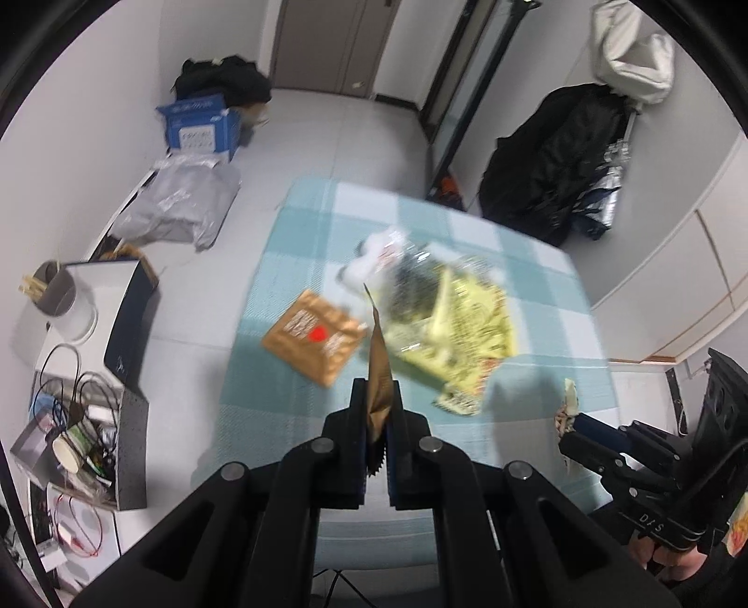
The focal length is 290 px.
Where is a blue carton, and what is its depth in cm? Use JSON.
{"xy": [201, 125], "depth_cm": 75.5}
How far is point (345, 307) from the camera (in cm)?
23.6
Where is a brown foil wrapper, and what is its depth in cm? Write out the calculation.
Location: (315, 336)
Edges: (283, 315), (348, 359)
Span in pixels = sqrt((348 - 283)**2 + (359 - 315)**2) = 78 px
Actual span ~ 6.0 cm
Distance from the camera = focal length * actual span / span in pixels = 290 * 6.0 / 78 = 22.3 cm
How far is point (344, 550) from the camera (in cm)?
14.2
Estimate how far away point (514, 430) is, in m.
0.216
